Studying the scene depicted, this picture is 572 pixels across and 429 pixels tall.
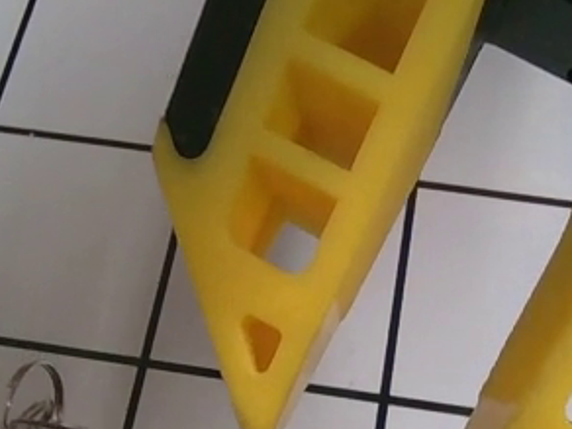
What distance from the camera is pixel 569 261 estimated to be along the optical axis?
0.333 ft

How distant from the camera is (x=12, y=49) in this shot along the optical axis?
0.396m

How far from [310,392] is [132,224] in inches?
4.32

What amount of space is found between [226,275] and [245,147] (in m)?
0.014

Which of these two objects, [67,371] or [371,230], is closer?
[371,230]

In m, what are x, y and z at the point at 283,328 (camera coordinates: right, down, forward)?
(0.000, 0.013, 0.087)

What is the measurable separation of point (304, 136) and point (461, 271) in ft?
0.790

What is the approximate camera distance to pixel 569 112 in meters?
0.360

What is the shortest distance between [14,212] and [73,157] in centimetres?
3.6

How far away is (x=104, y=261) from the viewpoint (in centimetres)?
34.1

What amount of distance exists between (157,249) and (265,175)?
25.7 cm

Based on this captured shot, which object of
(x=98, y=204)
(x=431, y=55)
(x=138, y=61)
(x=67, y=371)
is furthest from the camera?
(x=138, y=61)

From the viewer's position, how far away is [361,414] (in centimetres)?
30.3

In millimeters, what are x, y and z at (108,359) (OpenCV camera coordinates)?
(-73, 60, 321)

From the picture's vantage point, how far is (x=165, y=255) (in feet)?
1.117

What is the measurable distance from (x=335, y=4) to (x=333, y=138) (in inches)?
0.66

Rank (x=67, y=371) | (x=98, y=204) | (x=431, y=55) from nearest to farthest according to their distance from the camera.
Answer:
(x=431, y=55), (x=67, y=371), (x=98, y=204)

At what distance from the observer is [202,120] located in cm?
8.8

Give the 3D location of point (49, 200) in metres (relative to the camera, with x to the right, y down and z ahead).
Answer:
(-0.105, -0.005, 0.356)

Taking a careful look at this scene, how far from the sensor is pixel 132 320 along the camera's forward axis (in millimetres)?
328

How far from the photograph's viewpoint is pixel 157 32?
0.395 meters

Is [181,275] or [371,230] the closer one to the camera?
[371,230]

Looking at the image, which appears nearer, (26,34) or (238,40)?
(238,40)
